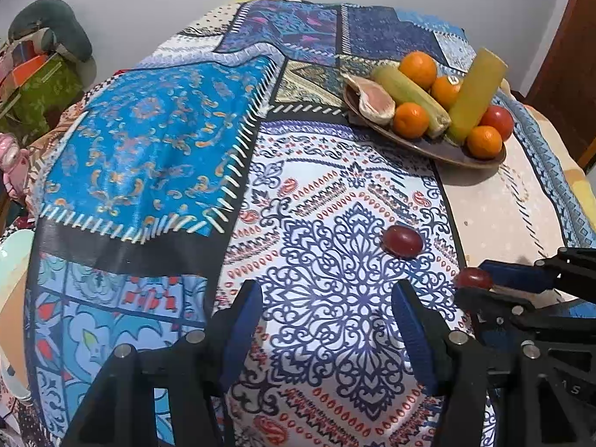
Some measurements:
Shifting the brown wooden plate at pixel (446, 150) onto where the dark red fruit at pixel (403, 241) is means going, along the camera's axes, 2.8 inches left, 3.3 inches down and 3.0 inches back.
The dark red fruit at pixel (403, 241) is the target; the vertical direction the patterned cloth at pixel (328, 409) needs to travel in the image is up.
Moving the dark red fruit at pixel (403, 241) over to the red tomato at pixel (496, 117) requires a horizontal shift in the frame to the right.
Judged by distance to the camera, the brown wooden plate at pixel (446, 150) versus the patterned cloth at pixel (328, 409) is farther.
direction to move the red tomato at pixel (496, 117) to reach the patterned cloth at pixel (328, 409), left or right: left
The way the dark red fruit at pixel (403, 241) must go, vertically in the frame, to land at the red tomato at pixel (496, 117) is up.
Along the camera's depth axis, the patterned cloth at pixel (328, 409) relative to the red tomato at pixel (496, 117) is closer.
